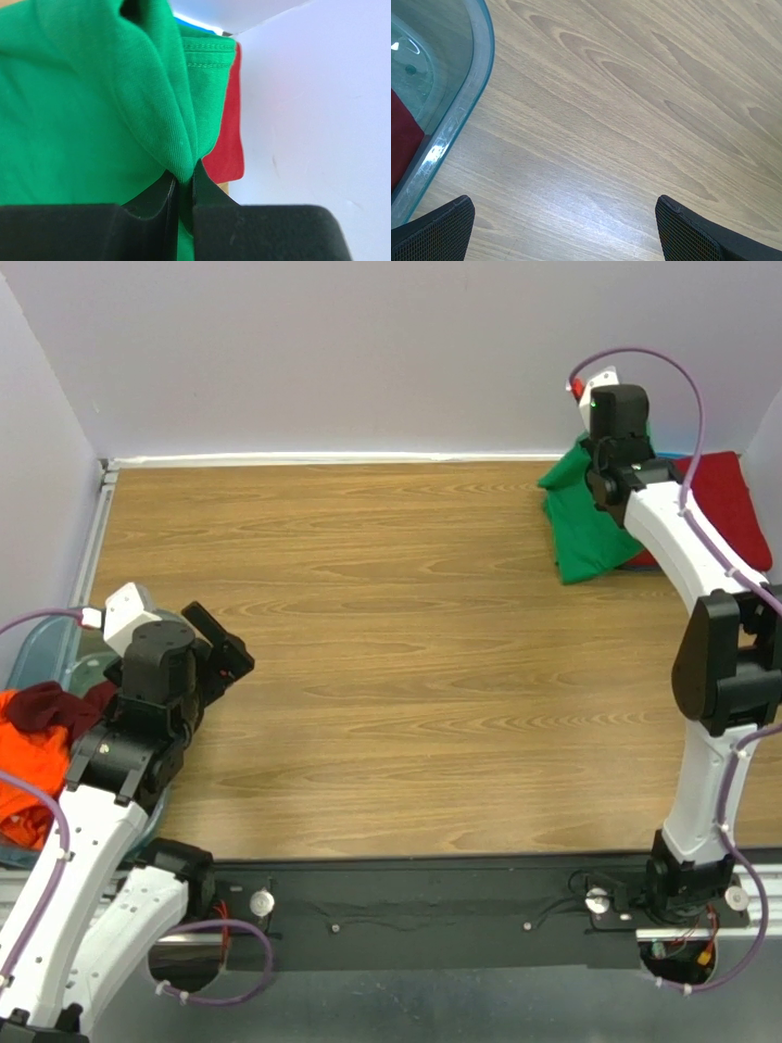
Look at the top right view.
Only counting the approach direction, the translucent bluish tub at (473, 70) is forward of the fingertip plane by 4.6 inches.
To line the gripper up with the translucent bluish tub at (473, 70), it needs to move 2.6 inches to the left.
